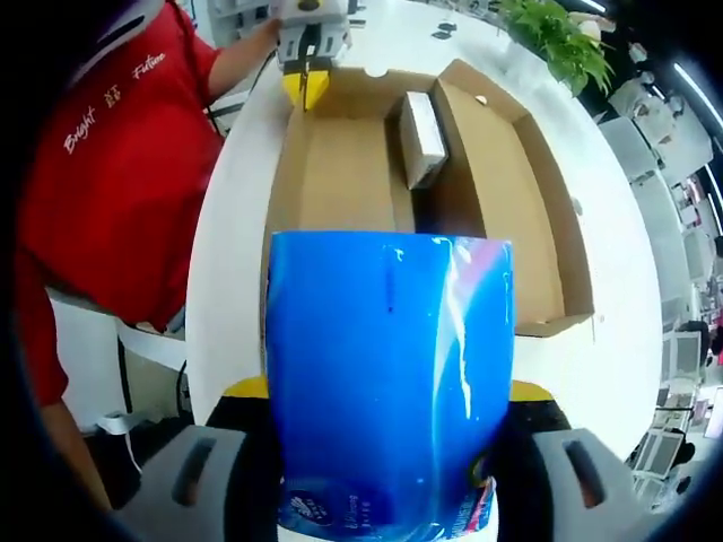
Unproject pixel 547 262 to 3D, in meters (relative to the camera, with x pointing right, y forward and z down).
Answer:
(0.182, 0.213, -0.013)

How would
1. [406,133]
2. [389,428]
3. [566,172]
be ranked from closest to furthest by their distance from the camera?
[389,428] < [406,133] < [566,172]

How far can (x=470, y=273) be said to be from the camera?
0.075 metres

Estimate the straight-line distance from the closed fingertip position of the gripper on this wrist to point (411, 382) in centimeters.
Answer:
6.6

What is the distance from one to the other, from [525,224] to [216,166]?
0.384 m

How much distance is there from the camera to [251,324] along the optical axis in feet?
0.677

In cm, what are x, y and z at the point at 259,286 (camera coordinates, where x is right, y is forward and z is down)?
(-12.2, 21.7, 1.2)

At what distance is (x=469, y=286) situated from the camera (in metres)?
0.073

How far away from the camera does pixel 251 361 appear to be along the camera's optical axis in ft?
0.647

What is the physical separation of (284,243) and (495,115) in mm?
337

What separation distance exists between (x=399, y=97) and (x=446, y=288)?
0.287 m

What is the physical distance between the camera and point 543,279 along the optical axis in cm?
20.3

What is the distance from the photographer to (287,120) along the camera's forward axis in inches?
10.70

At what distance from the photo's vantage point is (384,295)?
0.237 ft

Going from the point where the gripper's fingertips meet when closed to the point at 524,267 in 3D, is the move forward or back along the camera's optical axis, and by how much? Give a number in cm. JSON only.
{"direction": "forward", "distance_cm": 6.1}

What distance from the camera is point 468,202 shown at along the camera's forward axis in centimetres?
18.3

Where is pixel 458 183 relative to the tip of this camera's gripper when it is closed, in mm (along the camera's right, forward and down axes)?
(59, 68, -138)

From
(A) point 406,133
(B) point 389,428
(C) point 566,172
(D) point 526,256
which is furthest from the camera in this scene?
(C) point 566,172

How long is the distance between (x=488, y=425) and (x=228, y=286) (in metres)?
0.248

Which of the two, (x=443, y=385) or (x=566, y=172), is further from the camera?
(x=566, y=172)

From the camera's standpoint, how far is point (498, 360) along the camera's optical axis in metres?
0.068

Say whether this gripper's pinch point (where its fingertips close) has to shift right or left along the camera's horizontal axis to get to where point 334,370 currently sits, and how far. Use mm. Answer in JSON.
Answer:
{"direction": "left", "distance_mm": 25}

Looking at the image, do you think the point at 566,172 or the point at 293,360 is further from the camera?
the point at 566,172

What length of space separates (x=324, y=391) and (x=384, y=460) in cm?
3.1

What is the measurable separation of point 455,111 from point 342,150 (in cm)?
14.4

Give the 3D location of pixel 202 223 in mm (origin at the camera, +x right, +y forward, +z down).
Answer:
(-212, 221, -61)

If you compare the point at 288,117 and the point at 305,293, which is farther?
the point at 288,117
